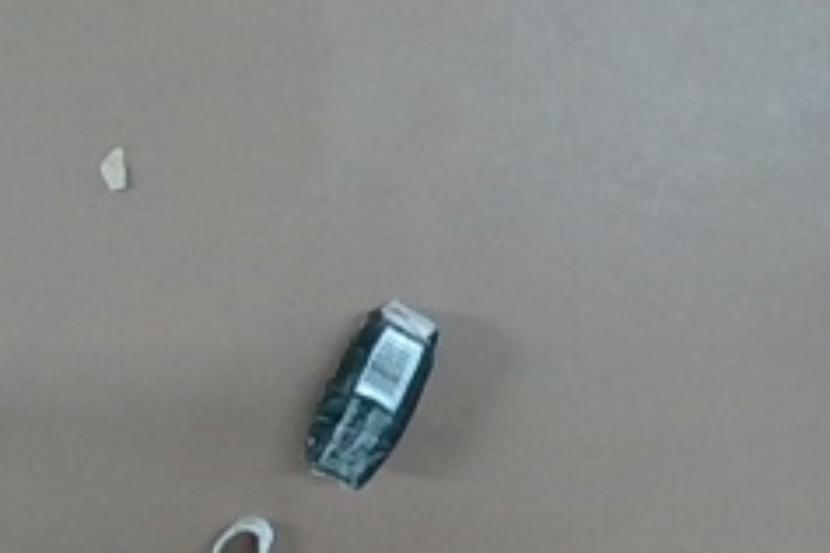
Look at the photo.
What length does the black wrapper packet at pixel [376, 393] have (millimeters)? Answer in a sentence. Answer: A ruler laid along the black wrapper packet at pixel [376, 393] would read about 80 mm.
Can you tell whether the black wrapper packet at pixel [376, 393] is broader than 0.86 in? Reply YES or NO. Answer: YES
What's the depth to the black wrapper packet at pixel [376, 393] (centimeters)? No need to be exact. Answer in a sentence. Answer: The estimated depth of the black wrapper packet at pixel [376, 393] from the camera is 56 cm.
